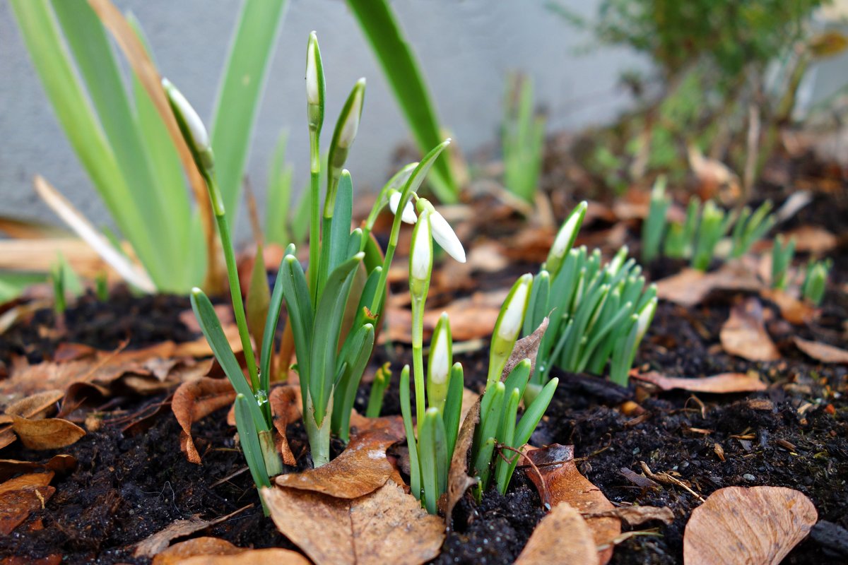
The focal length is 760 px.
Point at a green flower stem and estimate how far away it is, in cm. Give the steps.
Pixel: (233, 276)
Edge pixels: (208, 169), (266, 408)
Apparent size = √((266 - 208)² + (408 - 169)²) = 246 px
Actual size ≈ 6.7 cm
Distance from the camera = focal length × actual size / apparent size = 760 × 6.7 / 246 = 20.7 cm
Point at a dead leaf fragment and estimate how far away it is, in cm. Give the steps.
Pixel: (707, 383)
Edge pixels: (632, 376), (766, 386)
Apparent size = √((766 - 632)² + (386 - 376)²) = 134 px
Actual size ≈ 5.3 cm
Distance from the camera = focal length × actual size / apparent size = 760 × 5.3 / 134 = 30.1 cm
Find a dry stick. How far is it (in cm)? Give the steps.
Pixel: (668, 479)
Edge pixels: (639, 463), (704, 501)
Apparent size = √((704 - 639)² + (501 - 463)²) = 75 px
Actual size ≈ 2.4 cm
Distance from the camera = focal length × actual size / apparent size = 760 × 2.4 / 75 = 24.3 cm
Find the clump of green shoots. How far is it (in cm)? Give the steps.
Pixel: (312, 297)
Edge pixels: (268, 484), (312, 33)
Apparent size = √((312 - 268)² + (484 - 33)²) = 453 px
Actual size ≈ 13.4 cm
Distance from the camera = focal length × actual size / apparent size = 760 × 13.4 / 453 = 22.5 cm
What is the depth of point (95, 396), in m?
0.294
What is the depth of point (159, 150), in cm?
41.5
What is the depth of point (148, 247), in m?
0.426
